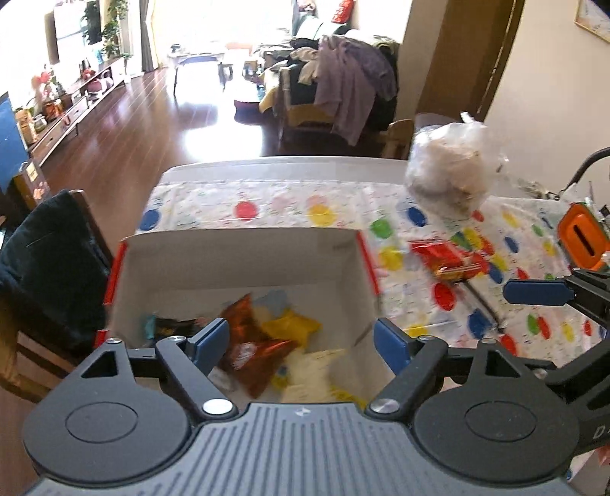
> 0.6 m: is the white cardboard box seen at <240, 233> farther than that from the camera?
No.
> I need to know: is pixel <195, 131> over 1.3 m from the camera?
Yes.
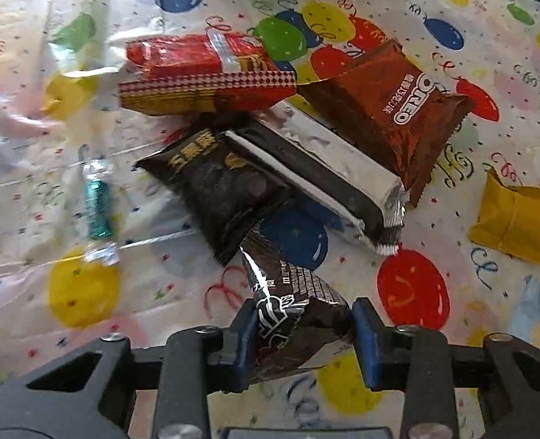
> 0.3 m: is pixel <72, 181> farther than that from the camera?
No.
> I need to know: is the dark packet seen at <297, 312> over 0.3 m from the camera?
No.
